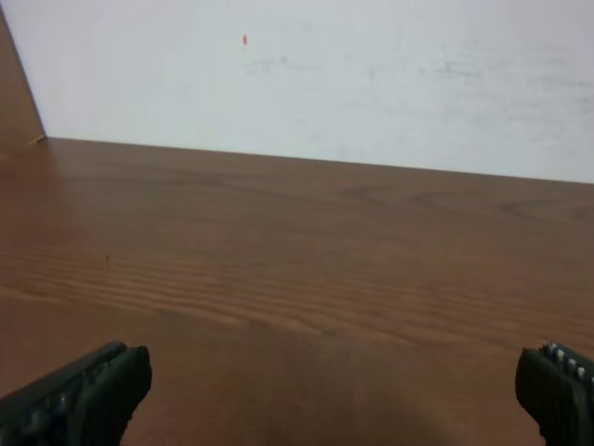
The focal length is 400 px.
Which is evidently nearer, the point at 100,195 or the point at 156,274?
the point at 156,274

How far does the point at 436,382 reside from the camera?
28.0cm

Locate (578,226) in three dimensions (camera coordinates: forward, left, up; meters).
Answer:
(0.453, -0.341, -0.004)

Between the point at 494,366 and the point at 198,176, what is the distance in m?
0.435

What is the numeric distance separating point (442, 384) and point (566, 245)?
258 millimetres

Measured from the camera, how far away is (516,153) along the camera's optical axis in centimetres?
55.1

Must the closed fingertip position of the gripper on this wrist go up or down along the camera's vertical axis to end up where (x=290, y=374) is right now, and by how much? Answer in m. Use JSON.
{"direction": "down", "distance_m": 0.075}

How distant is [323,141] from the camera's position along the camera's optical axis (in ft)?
1.990

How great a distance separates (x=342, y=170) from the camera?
1.923 ft

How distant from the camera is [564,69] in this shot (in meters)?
0.487

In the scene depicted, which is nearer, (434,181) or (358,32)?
(358,32)

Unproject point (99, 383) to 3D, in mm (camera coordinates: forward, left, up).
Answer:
(82, 38, -31)

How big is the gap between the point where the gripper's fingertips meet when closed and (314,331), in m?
0.235

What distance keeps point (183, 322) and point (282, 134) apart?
0.358 meters

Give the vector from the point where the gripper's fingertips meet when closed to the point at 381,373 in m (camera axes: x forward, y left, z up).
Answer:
(0.193, -0.053, -0.076)

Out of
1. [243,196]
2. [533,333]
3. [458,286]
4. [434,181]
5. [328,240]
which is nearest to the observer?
[533,333]

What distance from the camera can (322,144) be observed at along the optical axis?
608 millimetres

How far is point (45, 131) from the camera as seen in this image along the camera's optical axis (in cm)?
70.0

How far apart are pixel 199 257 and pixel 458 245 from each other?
0.272m

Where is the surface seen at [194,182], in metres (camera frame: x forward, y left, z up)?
(0.555, 0.135, 0.054)

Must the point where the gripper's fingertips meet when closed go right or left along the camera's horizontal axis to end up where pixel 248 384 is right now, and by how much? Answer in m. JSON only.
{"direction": "left", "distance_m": 0.042}

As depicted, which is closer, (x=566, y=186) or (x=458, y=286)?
(x=458, y=286)

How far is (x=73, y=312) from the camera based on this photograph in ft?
1.148

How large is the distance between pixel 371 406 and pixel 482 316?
0.136 meters

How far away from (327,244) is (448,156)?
27.0cm

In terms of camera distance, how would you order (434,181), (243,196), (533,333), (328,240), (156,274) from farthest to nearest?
(434,181), (243,196), (328,240), (156,274), (533,333)

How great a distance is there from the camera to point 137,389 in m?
0.099
